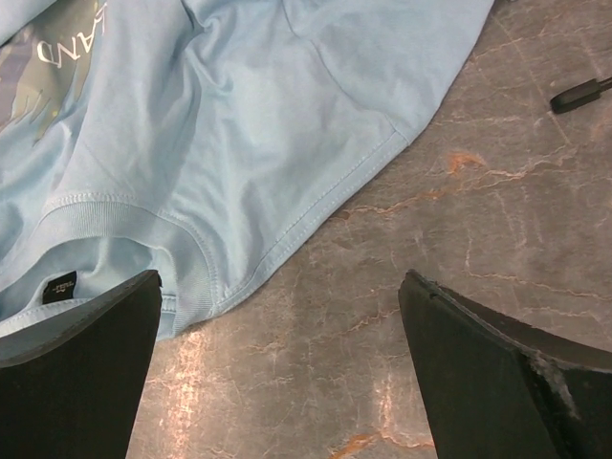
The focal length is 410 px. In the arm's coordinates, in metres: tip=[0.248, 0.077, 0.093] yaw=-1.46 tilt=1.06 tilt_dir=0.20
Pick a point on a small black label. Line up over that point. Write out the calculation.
Small black label: at (58, 291)
Where the gripper would land: (305, 284)
Gap right in the picture ≈ -0.129 m
Gap up in the picture ≈ -0.004 m
Picture right, in the arm's axes = (cos(yaw), sin(yaw)) = (cos(-1.46), sin(-1.46)) = (0.111, -0.994)
Picture up, in the arm's axes = (-sin(yaw), cos(yaw)) = (0.994, 0.111)
Move = gap right · picture right + gap up · picture up = -0.129 · (0.111, -0.994) + (-0.004) · (0.994, 0.111) = (-0.018, 0.128) m
Target = tip + move = (0.248, 0.077) + (-0.018, 0.128) = (0.230, 0.205) m
Length of the move = √((-0.018)² + 0.128²) = 0.129 m
Lined up before moving (within 0.02 m)? 0.129 ≥ 0.02, so no
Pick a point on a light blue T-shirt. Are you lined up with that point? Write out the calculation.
Light blue T-shirt: at (132, 136)
Where the gripper would land: (305, 284)
Gap right in the picture ≈ -0.089 m
Gap up in the picture ≈ 0.079 m
Picture right, in the arm's axes = (cos(yaw), sin(yaw)) = (cos(-1.46), sin(-1.46)) = (0.111, -0.994)
Picture up, in the arm's axes = (-sin(yaw), cos(yaw)) = (0.994, 0.111)
Move = gap right · picture right + gap up · picture up = -0.089 · (0.111, -0.994) + 0.079 · (0.994, 0.111) = (0.069, 0.097) m
Target = tip + move = (0.248, 0.077) + (0.069, 0.097) = (0.317, 0.174) m
Length of the move = √(0.069² + 0.097²) = 0.119 m
Lined up (within 0.02 m)? 0.119 ≥ 0.02, so no
